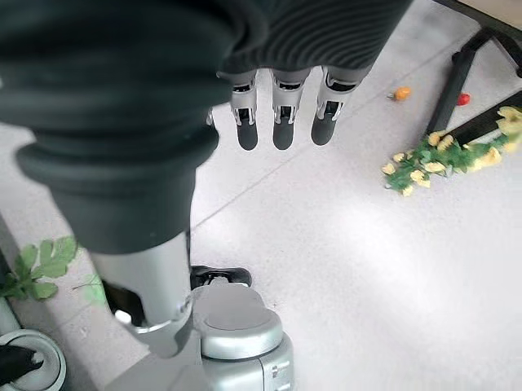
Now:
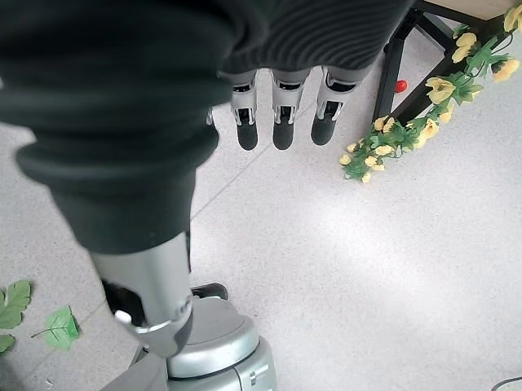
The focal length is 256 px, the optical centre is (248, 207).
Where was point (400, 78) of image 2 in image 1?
[463, 91]
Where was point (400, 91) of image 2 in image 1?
[462, 105]
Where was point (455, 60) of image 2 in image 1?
out of view
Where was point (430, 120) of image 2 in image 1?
[493, 149]
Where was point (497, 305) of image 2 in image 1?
[513, 338]
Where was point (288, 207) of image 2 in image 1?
[322, 207]
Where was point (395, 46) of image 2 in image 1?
[466, 57]
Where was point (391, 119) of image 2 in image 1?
[449, 137]
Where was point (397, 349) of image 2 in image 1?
[406, 362]
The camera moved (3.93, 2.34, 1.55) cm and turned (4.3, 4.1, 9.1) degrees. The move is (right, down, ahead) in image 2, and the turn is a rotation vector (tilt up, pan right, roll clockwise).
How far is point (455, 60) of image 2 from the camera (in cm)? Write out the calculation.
Same point in image 1: out of view, so can't triangulate
Depth: about 33.8 cm
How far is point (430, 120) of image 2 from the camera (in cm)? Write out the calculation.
Same point in image 1: (493, 149)
Lens distortion: small
With the camera's turn undone = (493, 149) rotated by (-4.3, -4.1, -9.1) degrees = (447, 138)
Disparity in y = 138 - 120 = 18 px
Pixels from centre = 138 - 207 = -69 px
Depth = (focal length * move down - pixels from centre * move ahead) / disparity = (256 * 2.34 - (-69) * 1.55) / 18 = (599.04 - (-106.95)) / 18 = 705.99 / 18 = 39.2 cm
